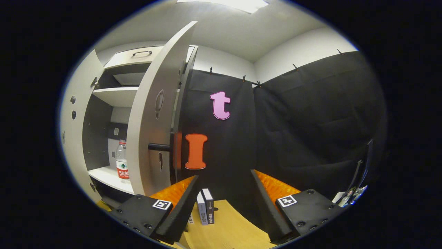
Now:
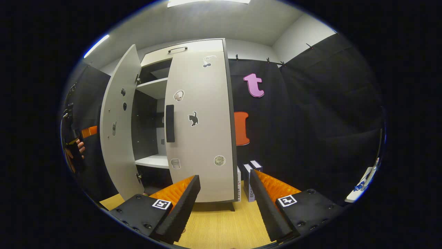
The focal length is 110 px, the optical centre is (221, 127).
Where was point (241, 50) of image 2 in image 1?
[218, 63]
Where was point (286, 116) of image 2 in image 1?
[249, 141]
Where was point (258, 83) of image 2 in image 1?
[225, 103]
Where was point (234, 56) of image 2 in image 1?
[208, 68]
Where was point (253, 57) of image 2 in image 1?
[228, 73]
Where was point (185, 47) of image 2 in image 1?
[149, 52]
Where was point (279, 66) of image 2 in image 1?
[253, 86]
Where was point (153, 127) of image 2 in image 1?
[105, 137]
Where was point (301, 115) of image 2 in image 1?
[266, 143]
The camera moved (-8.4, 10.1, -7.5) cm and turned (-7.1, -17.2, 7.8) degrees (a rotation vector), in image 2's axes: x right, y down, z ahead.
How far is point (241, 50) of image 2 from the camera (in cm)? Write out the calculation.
Match in image 1: (218, 63)
Lens distortion: too large to triangulate
Depth ~ 126.2 cm
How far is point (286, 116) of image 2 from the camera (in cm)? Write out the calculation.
Match in image 1: (249, 141)
Lens distortion: too large to triangulate
Depth ~ 90.6 cm
